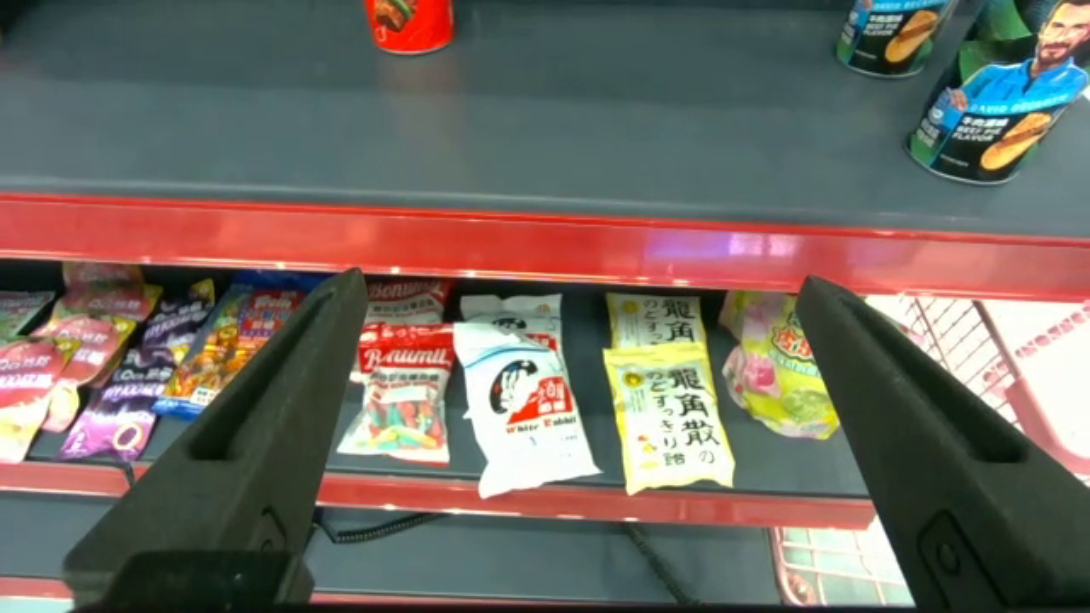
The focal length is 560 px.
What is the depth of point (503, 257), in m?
0.316
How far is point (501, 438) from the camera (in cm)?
58.2
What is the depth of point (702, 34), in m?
0.448
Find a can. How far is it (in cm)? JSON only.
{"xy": [898, 45], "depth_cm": 38.5}
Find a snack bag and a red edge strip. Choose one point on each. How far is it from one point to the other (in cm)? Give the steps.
Snack bag: pixel (675, 445), depth ≈ 59.4 cm
Red edge strip: pixel (145, 230), depth ≈ 31.8 cm
Offset across the image ≈ 40.7 cm
Depth offset = 59.4 − 31.8 = 27.6 cm
Total distance = √(offset across the image² + depth offset²) = √(40.7² + 27.6²) = 49.2 cm
